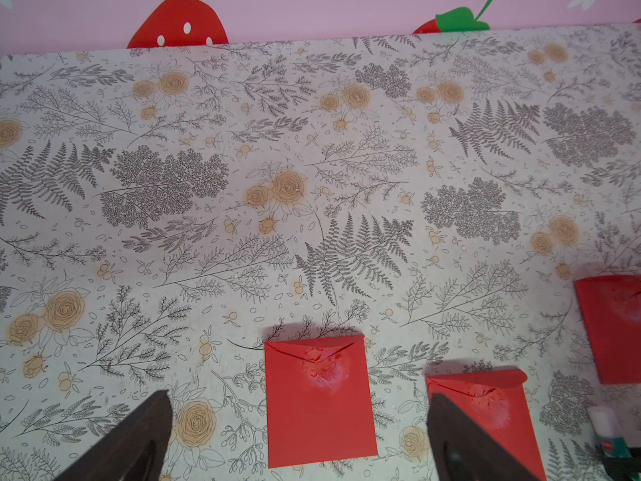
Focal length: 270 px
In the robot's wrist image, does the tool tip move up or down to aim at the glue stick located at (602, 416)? Down
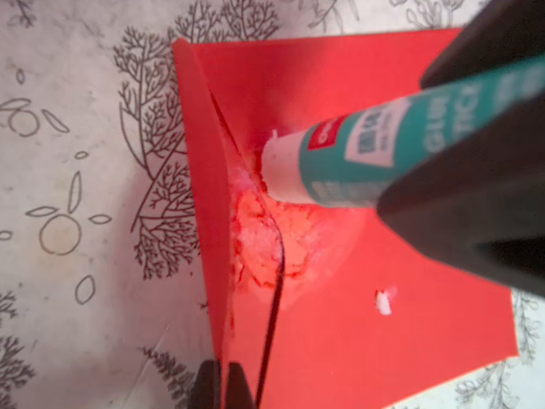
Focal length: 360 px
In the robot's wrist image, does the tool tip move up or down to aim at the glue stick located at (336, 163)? Up
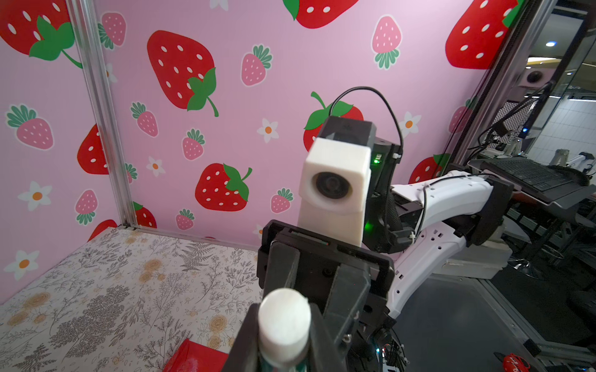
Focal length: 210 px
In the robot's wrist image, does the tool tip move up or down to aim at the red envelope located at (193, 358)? Down
